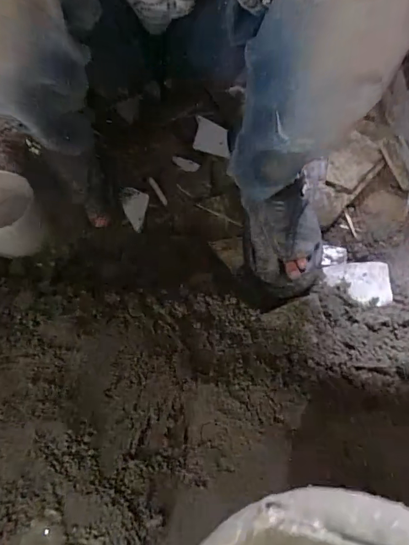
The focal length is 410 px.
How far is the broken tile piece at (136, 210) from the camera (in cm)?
61.1
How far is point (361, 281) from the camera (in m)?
0.548
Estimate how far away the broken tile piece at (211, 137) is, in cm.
65.2
